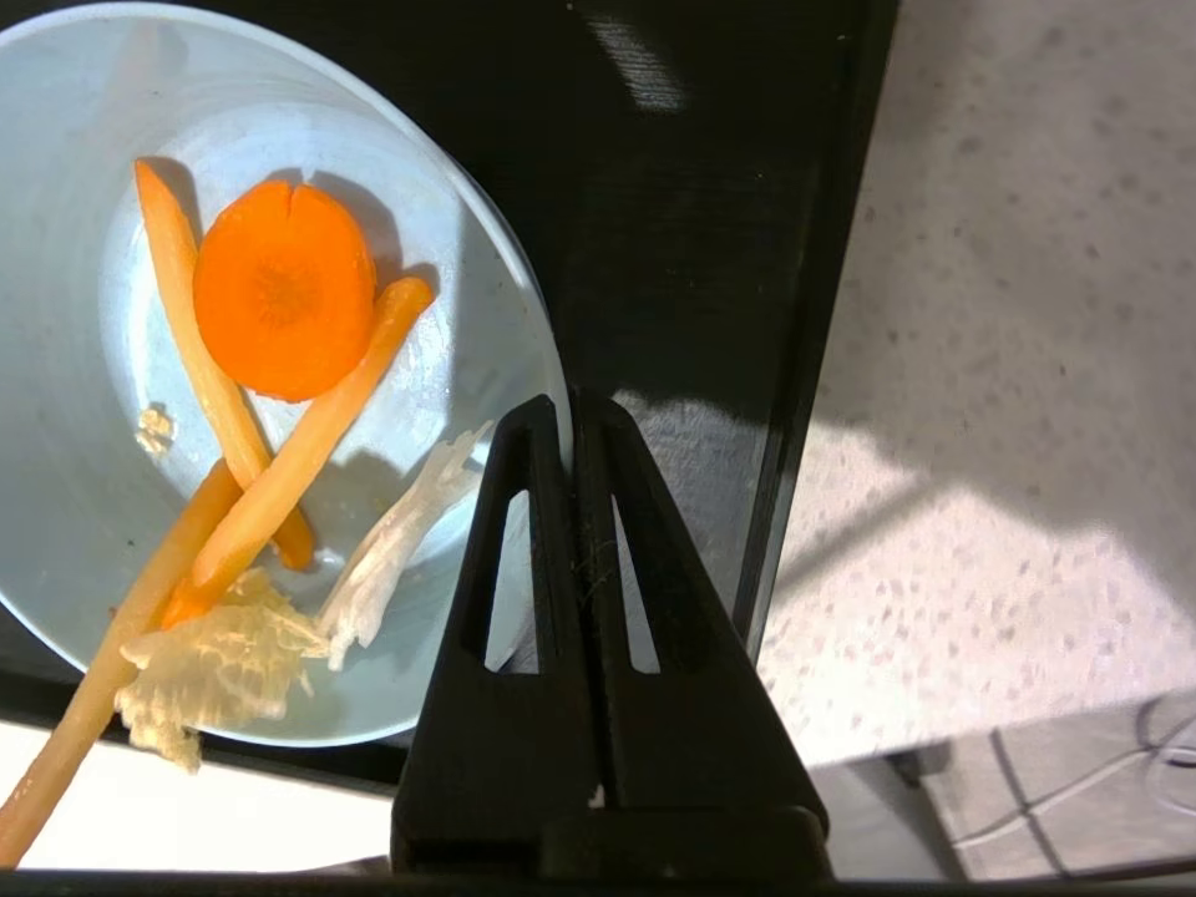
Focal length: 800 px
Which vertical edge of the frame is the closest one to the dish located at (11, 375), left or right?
left
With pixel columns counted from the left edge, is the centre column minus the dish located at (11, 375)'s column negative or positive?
positive
